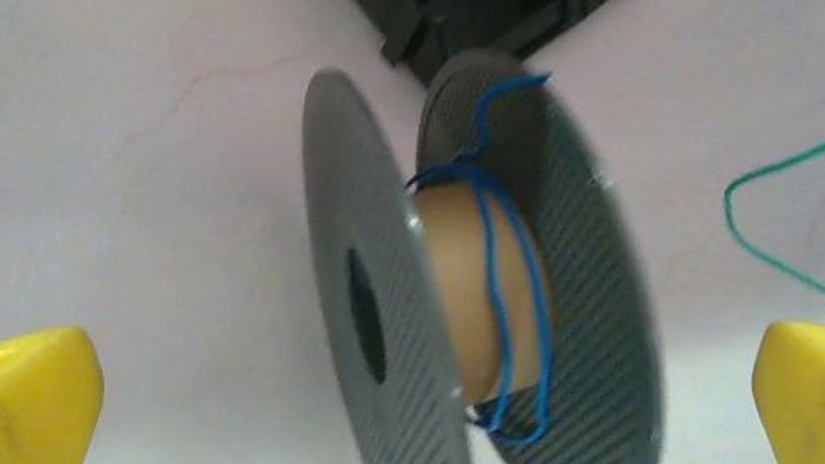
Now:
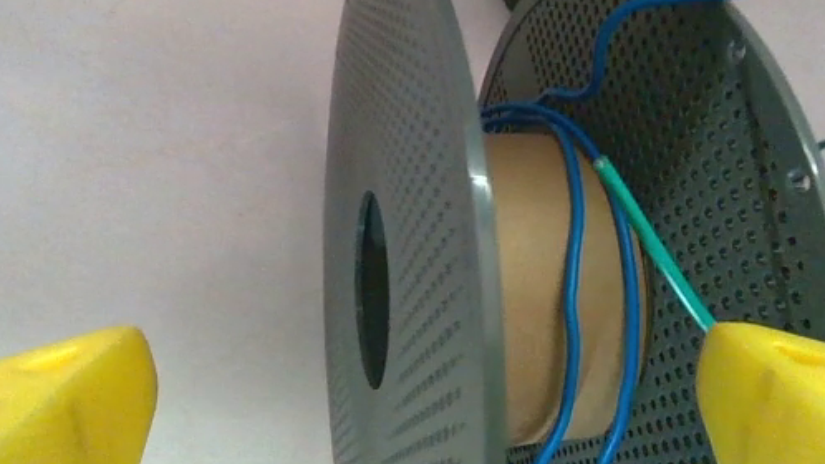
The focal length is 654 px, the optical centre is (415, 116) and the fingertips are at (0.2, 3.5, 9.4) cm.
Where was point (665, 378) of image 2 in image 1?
[568, 326]
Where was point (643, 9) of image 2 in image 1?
[497, 94]
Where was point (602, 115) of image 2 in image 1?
[495, 161]
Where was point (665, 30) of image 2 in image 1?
[514, 106]
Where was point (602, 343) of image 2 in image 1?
[521, 315]
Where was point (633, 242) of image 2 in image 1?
[529, 241]
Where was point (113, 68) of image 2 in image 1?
[127, 201]
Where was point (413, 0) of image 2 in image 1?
[351, 119]
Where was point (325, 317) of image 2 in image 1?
[332, 354]
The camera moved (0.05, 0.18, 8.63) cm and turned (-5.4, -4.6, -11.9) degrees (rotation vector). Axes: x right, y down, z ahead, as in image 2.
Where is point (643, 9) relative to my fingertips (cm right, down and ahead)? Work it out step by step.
Match in image 1: (497, 94)
Lens distortion: small
With the camera's turn undone = (497, 94) rotated by (5.4, 4.6, 11.9) degrees = (561, 55)
Disparity in x = 561 - 643 = -82 px
Pixels from centre = 561 - 415 = 146 px
Depth = (focal length * move right - pixels from centre * move ahead) / disparity = (654 * 0.05 - 146 * 8.63) / (-82) = (32.7 - 1259.98) / (-82) = -1227.28 / (-82) = 15.0 cm
Right of the camera = (x - centre x) * depth / focal length = (643 - 415) * 15.0 / 654 = 5.2 cm
Down from the camera = (y - centre y) * depth / focal length = (9 - 116) * 15.0 / 654 = -2.5 cm
From the fingertips = (right, down, depth) - fingertips = (5.2, -2.5, 15.0) - (0.2, 3.5, 9.4) = (5.0, -6.0, 5.6) cm
Would closing now pinch that exact spot? no
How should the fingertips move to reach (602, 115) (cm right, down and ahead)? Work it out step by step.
Match in image 1: (495, 161)
Lens distortion: small
With the camera's turn undone = (495, 161) rotated by (5.4, 4.6, 11.9) degrees = (543, 121)
Disparity in x = 543 - 602 = -59 px
Pixels from centre = 543 - 415 = 128 px
Depth = (focal length * move right - pixels from centre * move ahead) / disparity = (654 * 0.05 - 128 * 8.63) / (-59) = (32.7 - 1104.64) / (-59) = -1071.94 / (-59) = 18.2 cm
Right of the camera = (x - centre x) * depth / focal length = (602 - 415) * 18.2 / 654 = 5.2 cm
Down from the camera = (y - centre y) * depth / focal length = (115 - 116) * 18.2 / 654 = 0.0 cm
From the fingertips = (right, down, depth) - fingertips = (5.2, 0.0, 18.2) - (0.2, 3.5, 9.4) = (5.0, -3.5, 8.8) cm
Would closing now pinch that exact spot? no
